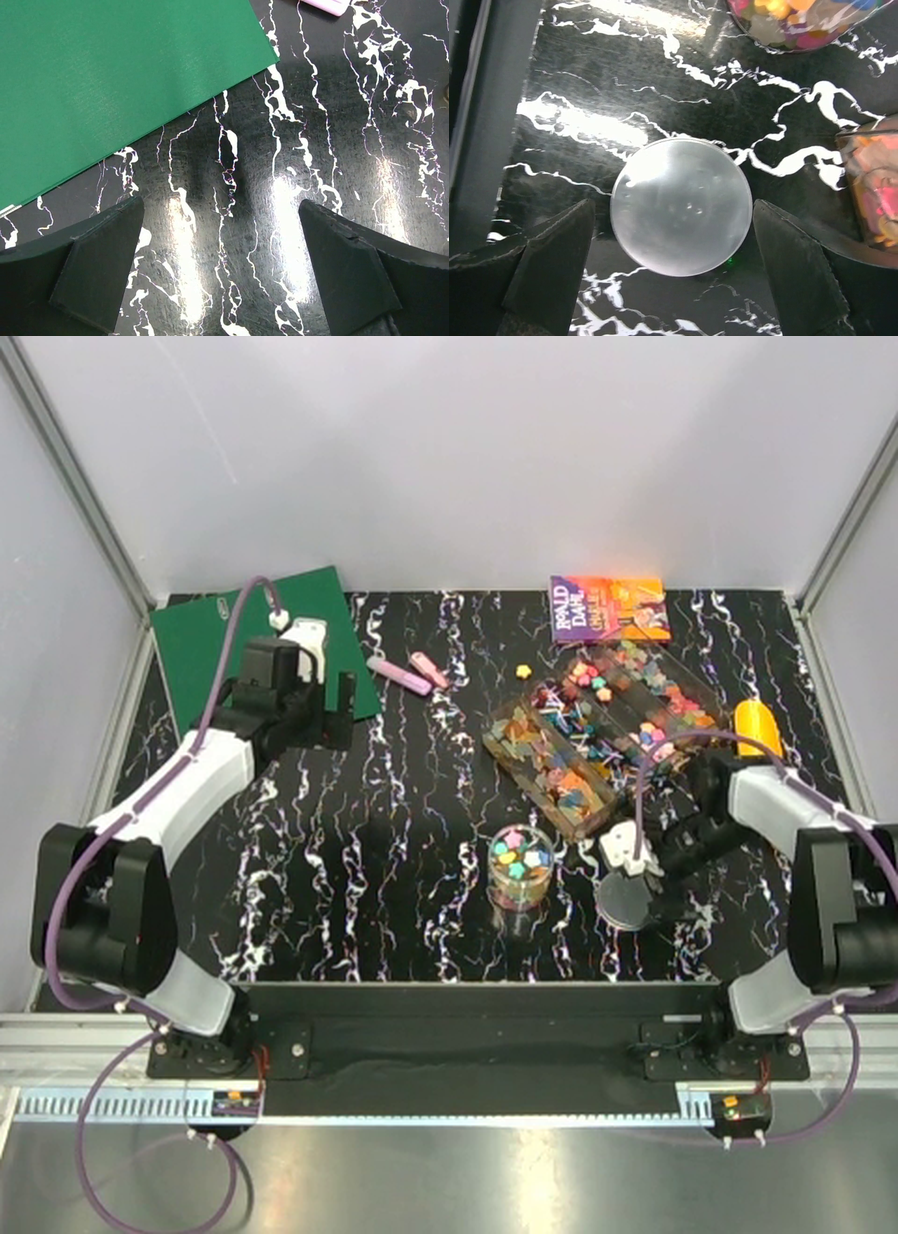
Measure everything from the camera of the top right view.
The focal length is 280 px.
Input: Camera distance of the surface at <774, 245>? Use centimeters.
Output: 11.8 centimeters.
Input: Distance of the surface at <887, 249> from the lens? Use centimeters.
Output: 16.5 centimeters.
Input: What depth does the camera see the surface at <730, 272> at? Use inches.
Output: 7.2 inches.
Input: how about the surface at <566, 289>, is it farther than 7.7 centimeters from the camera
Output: Yes.
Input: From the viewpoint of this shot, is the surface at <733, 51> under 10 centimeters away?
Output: No.
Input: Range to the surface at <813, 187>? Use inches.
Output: 6.9 inches.
